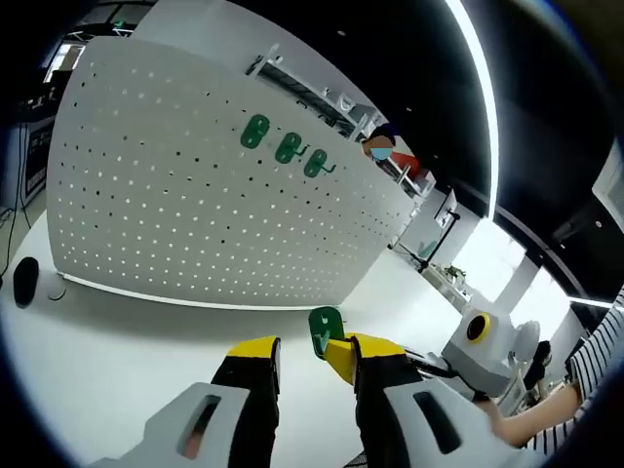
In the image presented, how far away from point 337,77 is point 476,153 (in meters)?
2.603

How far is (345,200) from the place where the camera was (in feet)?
1.173

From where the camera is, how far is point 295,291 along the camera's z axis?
446 millimetres

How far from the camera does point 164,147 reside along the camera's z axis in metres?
0.174

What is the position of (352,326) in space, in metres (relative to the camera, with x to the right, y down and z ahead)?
(0.111, 0.246, 0.552)

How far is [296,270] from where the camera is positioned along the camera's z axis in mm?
406

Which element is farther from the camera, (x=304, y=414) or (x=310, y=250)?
(x=310, y=250)

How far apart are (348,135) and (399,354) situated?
3349mm

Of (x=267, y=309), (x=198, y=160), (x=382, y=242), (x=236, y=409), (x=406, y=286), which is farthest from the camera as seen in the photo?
(x=406, y=286)

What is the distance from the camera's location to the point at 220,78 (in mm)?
159

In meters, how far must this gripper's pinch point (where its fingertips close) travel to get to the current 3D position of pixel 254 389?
0.065

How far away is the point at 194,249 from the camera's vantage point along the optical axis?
0.885ft

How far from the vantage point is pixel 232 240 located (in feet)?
0.969

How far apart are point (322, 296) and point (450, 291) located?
3.036m

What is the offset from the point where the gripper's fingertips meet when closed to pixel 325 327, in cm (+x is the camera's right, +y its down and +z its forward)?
(1.1, 1.3, 1.7)

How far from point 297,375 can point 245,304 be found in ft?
0.583

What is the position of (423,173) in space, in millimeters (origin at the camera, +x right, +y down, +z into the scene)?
(2568, -1579, 4159)

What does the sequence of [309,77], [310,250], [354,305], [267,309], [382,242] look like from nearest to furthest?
[310,250]
[267,309]
[382,242]
[354,305]
[309,77]

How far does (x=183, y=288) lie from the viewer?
0.971 ft

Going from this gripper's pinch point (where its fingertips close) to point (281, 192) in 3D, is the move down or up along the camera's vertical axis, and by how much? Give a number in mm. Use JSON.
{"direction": "up", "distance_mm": 120}

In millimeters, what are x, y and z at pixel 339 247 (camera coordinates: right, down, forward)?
(54, 14, 427)

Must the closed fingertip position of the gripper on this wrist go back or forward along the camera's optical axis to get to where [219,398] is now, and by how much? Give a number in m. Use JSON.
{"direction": "back", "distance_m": 0.071}

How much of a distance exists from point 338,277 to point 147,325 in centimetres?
42.3

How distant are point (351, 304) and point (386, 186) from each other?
0.415 m

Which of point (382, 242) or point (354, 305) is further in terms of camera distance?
point (354, 305)

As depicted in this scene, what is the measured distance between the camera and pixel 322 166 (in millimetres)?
293

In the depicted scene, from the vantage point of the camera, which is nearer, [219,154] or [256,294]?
[219,154]
